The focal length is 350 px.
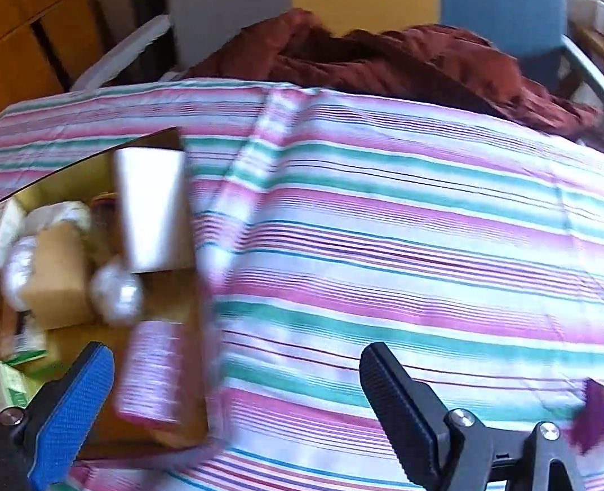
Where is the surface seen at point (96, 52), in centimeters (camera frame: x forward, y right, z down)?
(105.7, -78.9, -79.8)

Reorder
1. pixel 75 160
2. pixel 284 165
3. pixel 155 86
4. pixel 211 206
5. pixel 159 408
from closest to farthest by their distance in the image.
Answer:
pixel 159 408 < pixel 211 206 < pixel 284 165 < pixel 75 160 < pixel 155 86

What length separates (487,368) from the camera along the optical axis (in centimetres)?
21.1

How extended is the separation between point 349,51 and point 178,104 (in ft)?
0.91

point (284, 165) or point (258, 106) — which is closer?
point (284, 165)

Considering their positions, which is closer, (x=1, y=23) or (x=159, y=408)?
(x=159, y=408)

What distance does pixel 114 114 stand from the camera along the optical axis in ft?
1.45

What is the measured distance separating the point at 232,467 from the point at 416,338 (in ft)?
0.48

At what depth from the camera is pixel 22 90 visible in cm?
78.9

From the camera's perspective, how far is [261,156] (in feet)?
1.14

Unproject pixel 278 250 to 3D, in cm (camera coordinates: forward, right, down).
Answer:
(27.3, -1.8, 0.4)

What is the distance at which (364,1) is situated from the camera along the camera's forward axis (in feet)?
2.31

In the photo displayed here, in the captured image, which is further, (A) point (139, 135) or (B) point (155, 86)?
(B) point (155, 86)

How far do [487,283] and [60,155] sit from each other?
0.54 meters

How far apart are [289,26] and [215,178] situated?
1.164 ft

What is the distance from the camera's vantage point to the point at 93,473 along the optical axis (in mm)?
168

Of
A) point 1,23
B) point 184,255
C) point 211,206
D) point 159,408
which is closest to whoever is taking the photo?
point 159,408

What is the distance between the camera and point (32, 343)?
205 mm

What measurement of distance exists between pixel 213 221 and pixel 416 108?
0.28 meters

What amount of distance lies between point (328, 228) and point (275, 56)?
14.63 inches

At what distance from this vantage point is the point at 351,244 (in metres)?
0.27

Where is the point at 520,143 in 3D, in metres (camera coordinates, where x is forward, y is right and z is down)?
(0.346, 0.271, -0.119)

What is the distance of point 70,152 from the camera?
400 mm
